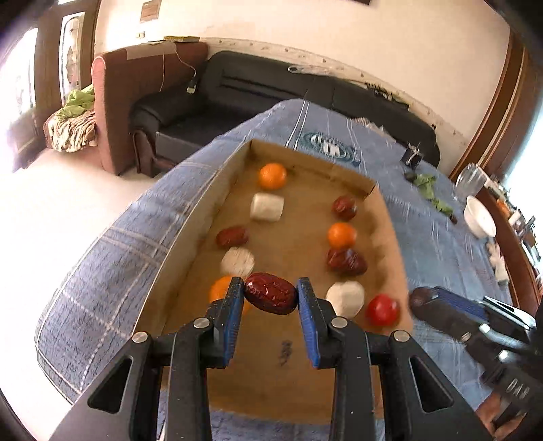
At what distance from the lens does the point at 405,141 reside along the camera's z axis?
1118 millimetres

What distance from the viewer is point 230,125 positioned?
1.164 meters

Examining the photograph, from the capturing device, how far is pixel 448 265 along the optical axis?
271 millimetres

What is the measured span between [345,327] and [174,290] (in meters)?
0.126

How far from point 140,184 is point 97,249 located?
4.367 feet

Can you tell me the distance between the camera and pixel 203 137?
3.362 feet

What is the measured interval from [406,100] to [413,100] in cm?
6.4

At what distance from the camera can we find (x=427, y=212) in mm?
345

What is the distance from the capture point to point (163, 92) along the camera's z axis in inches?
41.83

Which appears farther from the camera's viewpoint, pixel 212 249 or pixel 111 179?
pixel 111 179

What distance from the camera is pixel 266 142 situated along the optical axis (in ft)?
0.917

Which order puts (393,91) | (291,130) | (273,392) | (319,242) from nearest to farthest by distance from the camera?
(273,392) < (319,242) < (291,130) < (393,91)

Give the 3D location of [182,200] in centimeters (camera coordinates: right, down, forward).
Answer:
(-9.6, -3.0, 21.2)

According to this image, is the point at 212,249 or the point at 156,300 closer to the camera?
the point at 156,300

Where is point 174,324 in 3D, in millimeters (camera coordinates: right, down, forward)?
(-73, 72, 134)

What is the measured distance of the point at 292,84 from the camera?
113.5 centimetres

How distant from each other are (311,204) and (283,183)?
0.147 ft

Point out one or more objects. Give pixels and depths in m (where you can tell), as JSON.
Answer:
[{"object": "black sofa", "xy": [272, 88], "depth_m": 1.183}, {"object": "wrinkled red date", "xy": [270, 293], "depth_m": 0.113}, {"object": "brown armchair", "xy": [136, 88], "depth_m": 0.886}, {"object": "glass jar", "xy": [470, 179]}, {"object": "white bowl", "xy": [479, 217]}, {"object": "red tomato", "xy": [382, 309], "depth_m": 0.158}]
